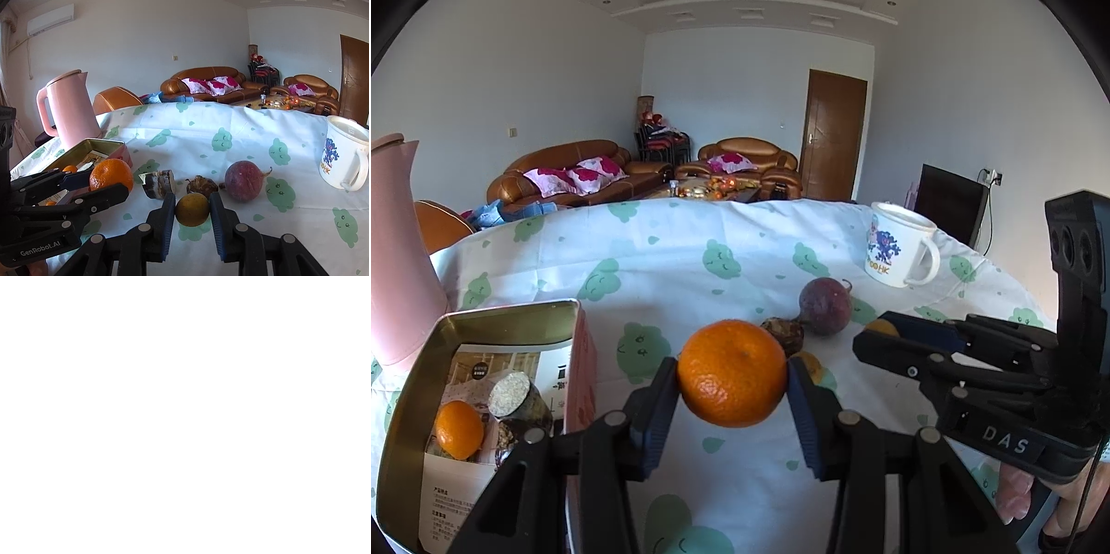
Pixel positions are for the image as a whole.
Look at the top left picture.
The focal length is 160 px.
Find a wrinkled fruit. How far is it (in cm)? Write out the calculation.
Pixel: (202, 184)
Opposite edges: (188, 183), (218, 191)
Span in the image = sqrt((218 - 188)**2 + (191 - 183)**2) = 31 px
Real span ~ 4.0 cm
Depth = focal length * real span / span in the image = 160 * 4.0 / 31 = 20.6 cm
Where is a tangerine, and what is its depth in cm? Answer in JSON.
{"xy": [111, 176], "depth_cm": 13.4}
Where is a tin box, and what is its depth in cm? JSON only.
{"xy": [103, 143], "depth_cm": 30.7}
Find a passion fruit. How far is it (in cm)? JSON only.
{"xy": [244, 181], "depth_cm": 17.3}
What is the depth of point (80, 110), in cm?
34.7
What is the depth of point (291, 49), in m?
2.682
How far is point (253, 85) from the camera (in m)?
2.991
